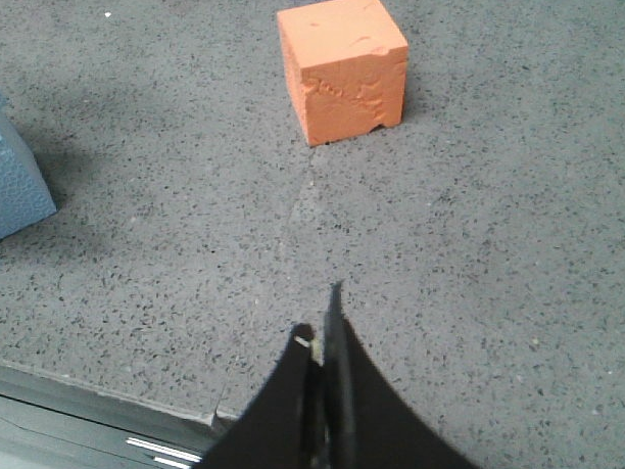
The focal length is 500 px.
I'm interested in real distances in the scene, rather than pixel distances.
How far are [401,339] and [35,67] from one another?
13.57 inches

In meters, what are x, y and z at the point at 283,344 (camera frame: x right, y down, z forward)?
(-0.014, 0.053, 0.243)

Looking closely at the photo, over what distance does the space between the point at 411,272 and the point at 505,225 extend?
60 millimetres

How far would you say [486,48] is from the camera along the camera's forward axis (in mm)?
365

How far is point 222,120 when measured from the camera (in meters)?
0.340

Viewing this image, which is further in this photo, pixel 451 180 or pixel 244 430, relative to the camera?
pixel 451 180

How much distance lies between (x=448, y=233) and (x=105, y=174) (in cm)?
21.2

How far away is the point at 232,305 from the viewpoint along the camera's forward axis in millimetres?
257

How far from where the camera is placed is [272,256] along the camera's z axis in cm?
27.3

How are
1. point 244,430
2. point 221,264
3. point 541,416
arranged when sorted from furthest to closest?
point 221,264 → point 541,416 → point 244,430

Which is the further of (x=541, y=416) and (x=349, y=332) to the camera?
(x=541, y=416)

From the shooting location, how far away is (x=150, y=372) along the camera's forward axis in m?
0.240

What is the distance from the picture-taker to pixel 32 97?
367 millimetres

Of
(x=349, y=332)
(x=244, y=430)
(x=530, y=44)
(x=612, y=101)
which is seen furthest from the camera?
(x=530, y=44)

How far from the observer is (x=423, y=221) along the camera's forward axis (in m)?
0.279

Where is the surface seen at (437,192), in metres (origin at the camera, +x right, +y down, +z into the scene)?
(0.072, -0.024, 0.291)

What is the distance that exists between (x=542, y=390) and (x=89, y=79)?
35.8cm

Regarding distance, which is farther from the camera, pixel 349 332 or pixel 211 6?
pixel 211 6

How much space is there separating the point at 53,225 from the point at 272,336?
0.151 meters

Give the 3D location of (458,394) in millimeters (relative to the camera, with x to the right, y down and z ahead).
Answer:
(64, 70, 224)

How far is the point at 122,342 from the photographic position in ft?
0.820

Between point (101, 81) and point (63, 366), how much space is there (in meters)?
0.221

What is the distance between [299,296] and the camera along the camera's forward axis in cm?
25.8
